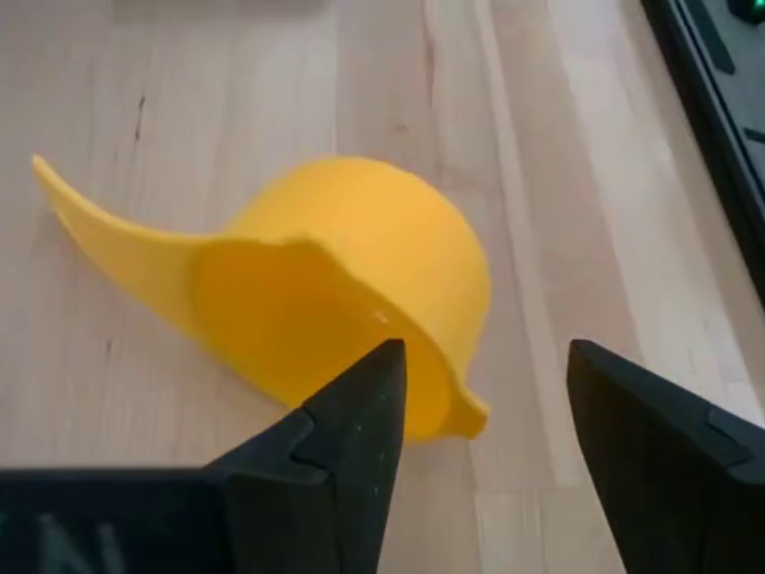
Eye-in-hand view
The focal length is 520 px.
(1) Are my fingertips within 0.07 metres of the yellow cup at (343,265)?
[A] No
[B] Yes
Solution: [B]
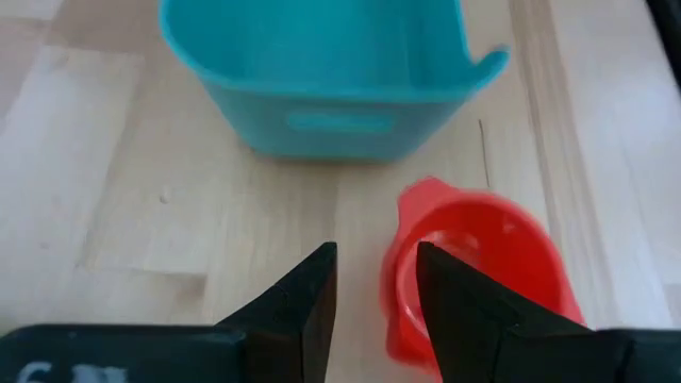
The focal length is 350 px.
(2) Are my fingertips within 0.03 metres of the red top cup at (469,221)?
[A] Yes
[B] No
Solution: [B]
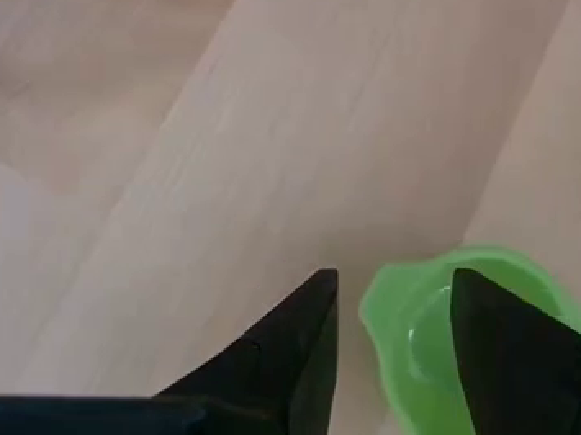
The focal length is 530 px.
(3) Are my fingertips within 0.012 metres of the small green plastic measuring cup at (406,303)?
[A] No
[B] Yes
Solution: [A]
